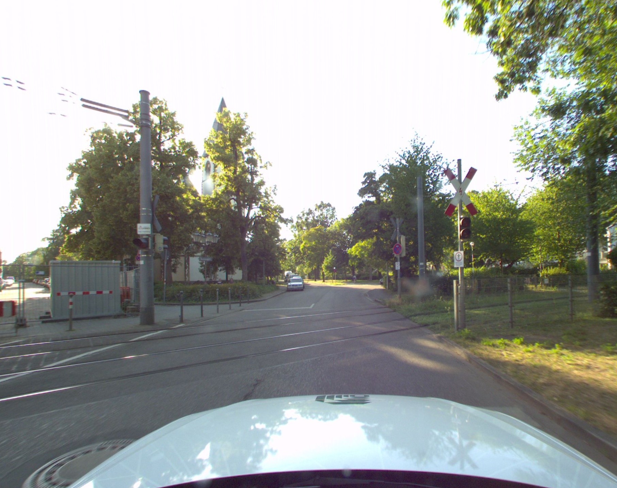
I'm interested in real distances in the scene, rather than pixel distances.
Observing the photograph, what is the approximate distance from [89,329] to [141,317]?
10.0ft

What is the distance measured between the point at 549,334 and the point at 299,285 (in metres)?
29.3

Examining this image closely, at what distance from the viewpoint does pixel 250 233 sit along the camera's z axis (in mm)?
38996

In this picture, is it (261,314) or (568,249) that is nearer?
(261,314)

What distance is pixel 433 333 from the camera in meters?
7.49

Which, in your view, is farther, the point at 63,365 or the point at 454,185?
the point at 454,185

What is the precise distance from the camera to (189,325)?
10.4 m

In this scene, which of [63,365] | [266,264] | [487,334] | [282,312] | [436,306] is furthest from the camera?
[266,264]

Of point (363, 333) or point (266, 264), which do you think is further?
point (266, 264)

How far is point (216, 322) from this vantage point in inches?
433

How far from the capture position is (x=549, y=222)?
2952cm

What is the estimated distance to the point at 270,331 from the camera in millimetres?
8927

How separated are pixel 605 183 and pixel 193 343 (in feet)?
42.0

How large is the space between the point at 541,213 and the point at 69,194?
57.3m

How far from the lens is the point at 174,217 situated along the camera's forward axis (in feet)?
92.3

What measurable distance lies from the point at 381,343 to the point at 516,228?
22265 mm

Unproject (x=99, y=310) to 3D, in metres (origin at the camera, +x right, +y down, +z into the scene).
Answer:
(-7.93, 2.57, 13.25)

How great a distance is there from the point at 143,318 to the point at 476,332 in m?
11.6

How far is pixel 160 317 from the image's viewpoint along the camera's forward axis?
516 inches

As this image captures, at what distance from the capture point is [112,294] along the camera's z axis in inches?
534

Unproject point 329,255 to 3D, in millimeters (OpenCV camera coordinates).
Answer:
(5096, 2767, 77159)

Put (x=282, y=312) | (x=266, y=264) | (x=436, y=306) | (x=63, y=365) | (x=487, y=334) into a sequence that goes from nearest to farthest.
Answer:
(x=63, y=365) → (x=487, y=334) → (x=436, y=306) → (x=282, y=312) → (x=266, y=264)

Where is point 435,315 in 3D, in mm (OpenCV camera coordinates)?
(4389, 2421, 10840)
